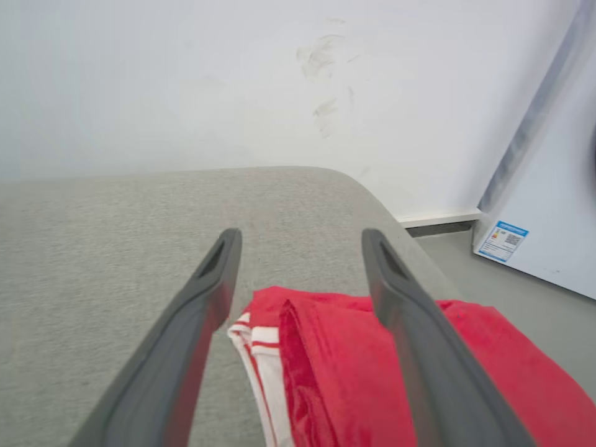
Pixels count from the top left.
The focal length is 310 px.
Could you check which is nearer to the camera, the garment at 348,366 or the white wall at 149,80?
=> the garment
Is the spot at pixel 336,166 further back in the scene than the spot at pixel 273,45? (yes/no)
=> yes
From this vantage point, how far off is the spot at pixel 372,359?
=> 17.6 centimetres
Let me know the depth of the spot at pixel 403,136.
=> 65.9 centimetres
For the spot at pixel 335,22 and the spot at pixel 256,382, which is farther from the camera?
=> the spot at pixel 335,22
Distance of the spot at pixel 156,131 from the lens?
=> 51.2 centimetres
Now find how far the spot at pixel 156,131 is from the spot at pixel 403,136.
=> 49.6 centimetres
